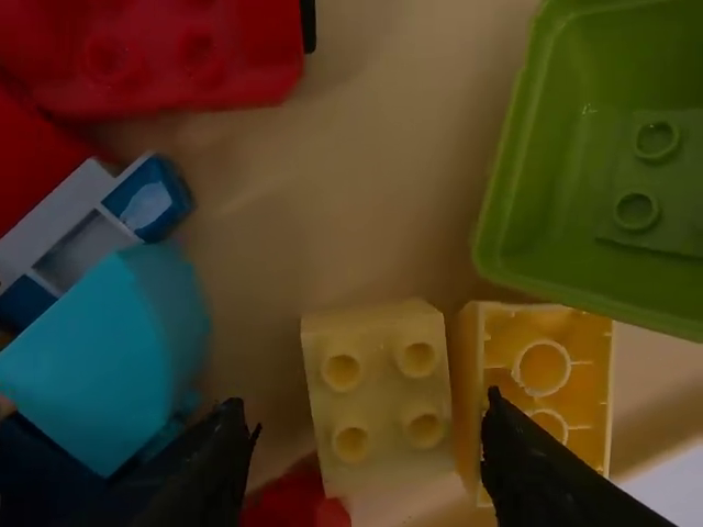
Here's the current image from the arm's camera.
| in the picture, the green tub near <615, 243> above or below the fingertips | above |
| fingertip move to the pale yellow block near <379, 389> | 0.4 centimetres right, 0.5 centimetres up and 0.6 centimetres forward |
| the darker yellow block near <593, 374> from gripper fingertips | 5.7 centimetres |
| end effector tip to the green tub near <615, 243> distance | 7.5 centimetres |
